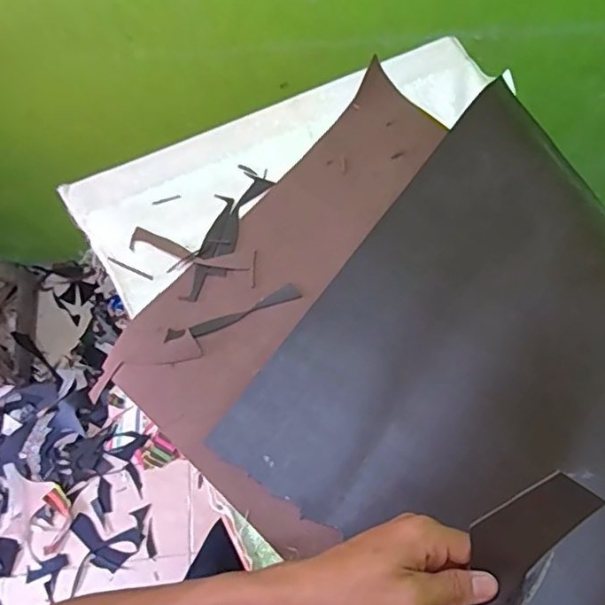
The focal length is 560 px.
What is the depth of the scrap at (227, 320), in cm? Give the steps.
Endpoints: (163, 341), (299, 290)
Actual size ≈ 17.6 cm
Apparent size = sqrt((299 - 163)^2 + (341 - 290)^2) = 145 px
Distance = focal length * actual size / apparent size = 560 * 17.6 / 145 = 68.0 cm
